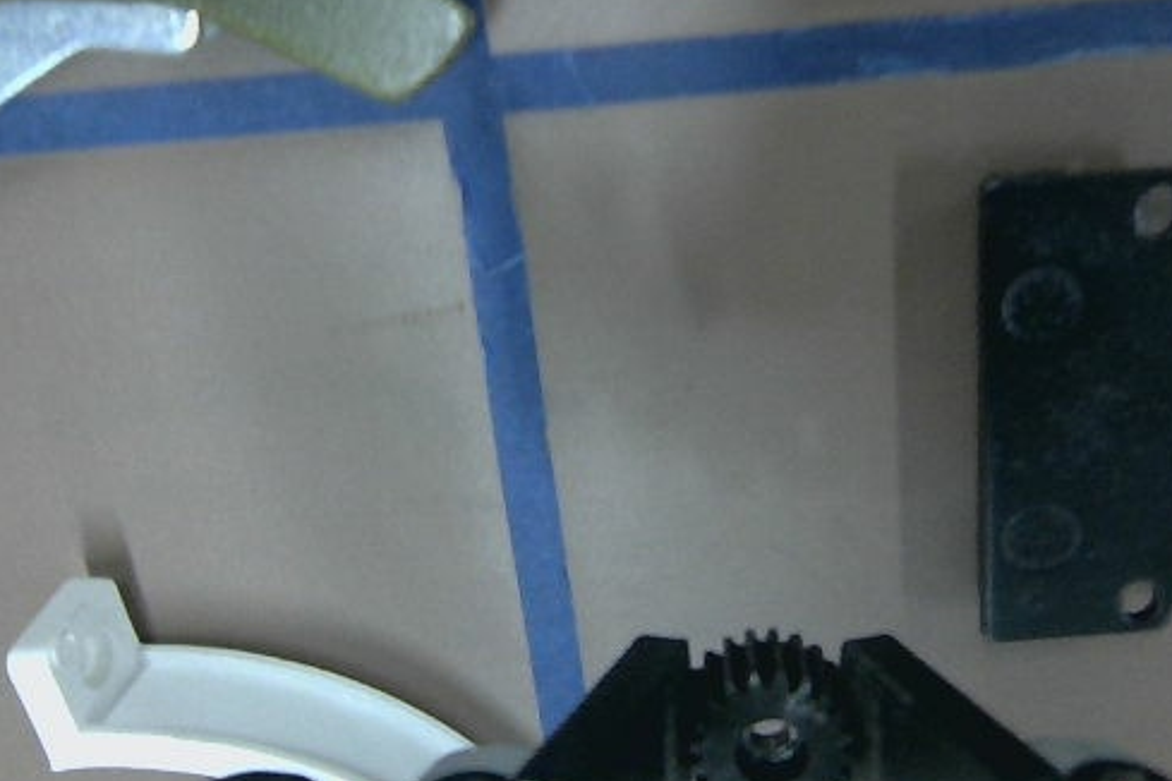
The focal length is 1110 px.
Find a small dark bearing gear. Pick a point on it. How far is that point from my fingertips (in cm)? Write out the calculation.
Where the fingertips would meet: pixel (761, 679), depth ≈ 16.0 cm
Small dark bearing gear: pixel (772, 751), depth ≈ 14.0 cm
Ahead = object depth − fingertip depth = 14.0 − 16.0 = -2.0 cm
Right of the fingertips ≈ 0.0 cm
Down from the fingertips ≈ 0.2 cm
Total distance = √(ahead² + right² + down²) = √((-2.0)² + 0.0² + 0.2²) = 2.0 cm
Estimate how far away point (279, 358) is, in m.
0.192
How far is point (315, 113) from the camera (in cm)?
17.7
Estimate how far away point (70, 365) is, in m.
0.192
